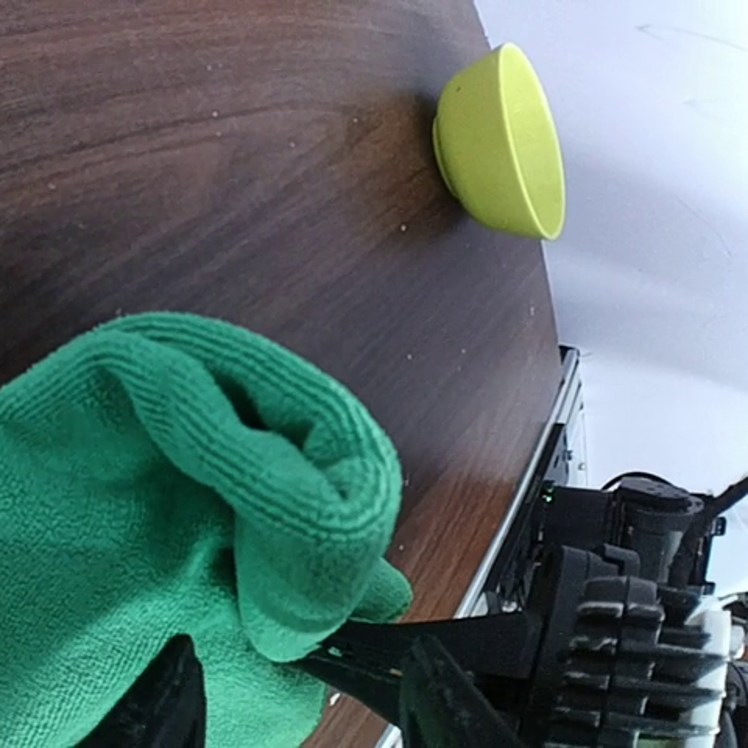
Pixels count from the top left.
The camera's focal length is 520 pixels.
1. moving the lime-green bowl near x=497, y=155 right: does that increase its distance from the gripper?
yes
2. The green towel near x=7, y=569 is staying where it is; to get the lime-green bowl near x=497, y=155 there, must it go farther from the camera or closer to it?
closer
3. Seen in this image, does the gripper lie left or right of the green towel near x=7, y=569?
right
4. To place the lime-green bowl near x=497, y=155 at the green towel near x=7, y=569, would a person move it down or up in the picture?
down
